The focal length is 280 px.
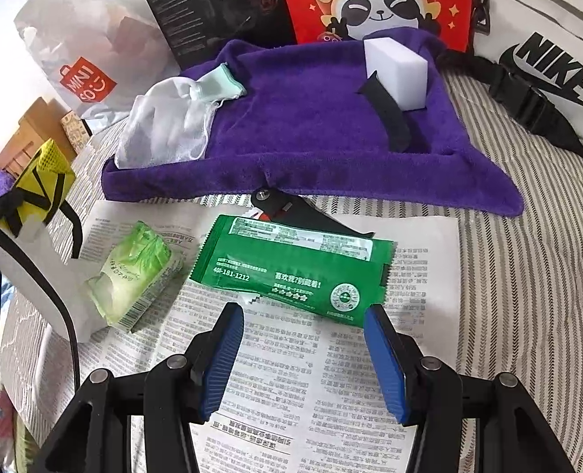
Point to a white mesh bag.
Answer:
(169, 128)

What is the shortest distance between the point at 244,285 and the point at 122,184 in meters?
0.182

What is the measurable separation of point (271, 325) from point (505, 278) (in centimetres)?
15.2

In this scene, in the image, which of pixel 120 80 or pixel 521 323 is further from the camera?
pixel 120 80

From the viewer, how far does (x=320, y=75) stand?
0.282 meters

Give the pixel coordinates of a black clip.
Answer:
[294, 208]

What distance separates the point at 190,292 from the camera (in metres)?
0.184

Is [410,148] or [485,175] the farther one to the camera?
[410,148]

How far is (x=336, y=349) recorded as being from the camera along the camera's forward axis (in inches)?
5.59

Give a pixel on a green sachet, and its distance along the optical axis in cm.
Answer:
(294,266), 16.9 cm

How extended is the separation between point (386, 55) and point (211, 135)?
190 mm

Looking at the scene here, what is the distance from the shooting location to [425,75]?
0.184 m

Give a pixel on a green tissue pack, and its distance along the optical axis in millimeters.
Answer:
(133, 275), 172 millimeters

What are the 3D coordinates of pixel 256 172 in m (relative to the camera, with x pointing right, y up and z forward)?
(-0.026, 0.046, 0.193)

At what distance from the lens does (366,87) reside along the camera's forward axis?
23.8 cm

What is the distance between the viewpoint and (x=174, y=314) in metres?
0.178

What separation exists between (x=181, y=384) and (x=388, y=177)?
16.0 cm

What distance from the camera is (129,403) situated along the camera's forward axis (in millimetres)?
62

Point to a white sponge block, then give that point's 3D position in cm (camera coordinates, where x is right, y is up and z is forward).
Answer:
(397, 70), at (8.6, 13.9, 18.6)

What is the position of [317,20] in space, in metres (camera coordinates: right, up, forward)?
(0.028, 0.273, 0.265)

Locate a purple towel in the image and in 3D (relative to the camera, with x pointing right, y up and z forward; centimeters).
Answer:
(312, 141), at (1.7, 8.1, 22.6)

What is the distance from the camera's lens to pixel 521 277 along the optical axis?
0.426ft

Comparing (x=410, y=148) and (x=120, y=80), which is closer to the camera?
(x=410, y=148)
